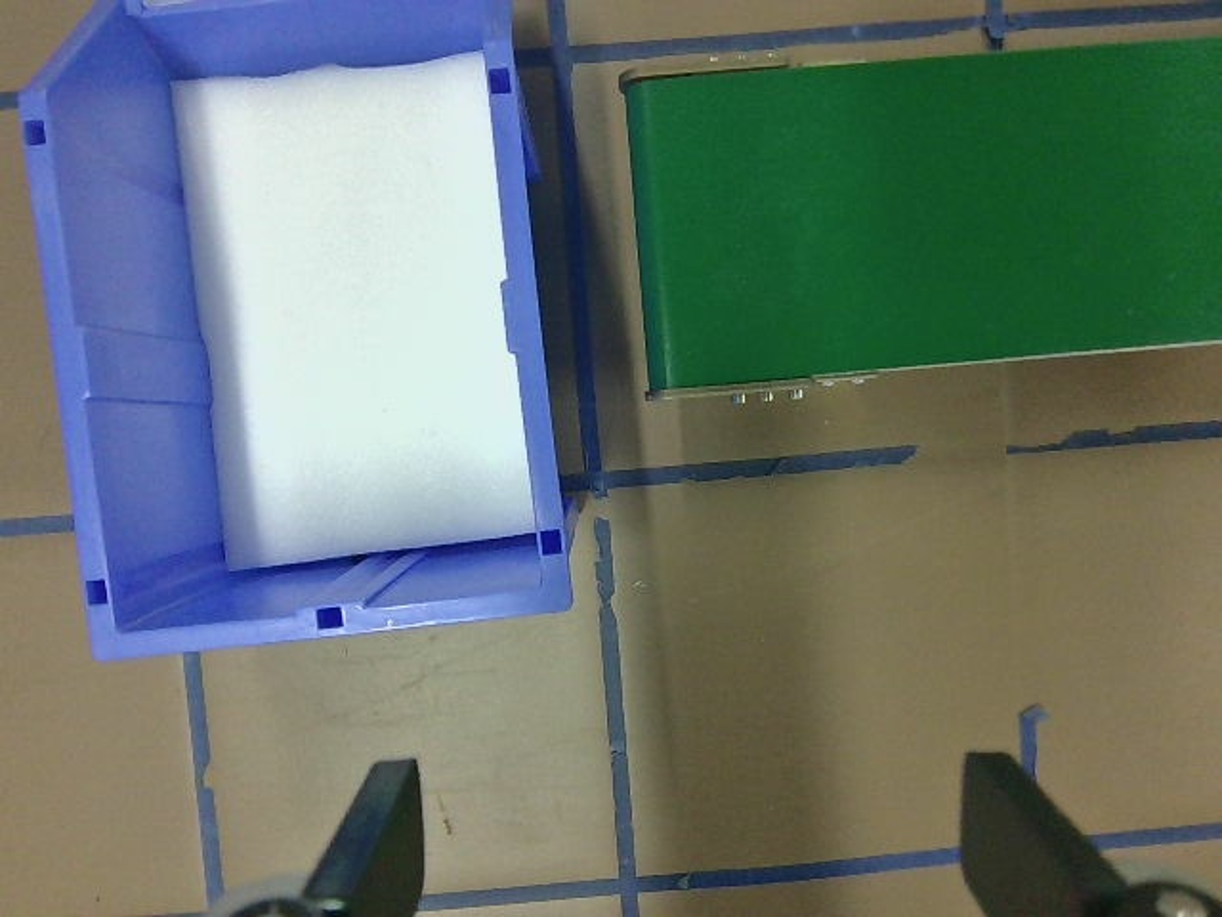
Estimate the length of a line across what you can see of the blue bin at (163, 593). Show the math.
Actual span ≈ 19.9 cm
Opposite edges: (53, 336), (533, 284)
Span in pixels = √((533 - 53)² + (336 - 284)²) = 483 px
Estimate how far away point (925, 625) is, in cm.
50.9
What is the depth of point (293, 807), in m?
0.515
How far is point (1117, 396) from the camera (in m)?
0.501
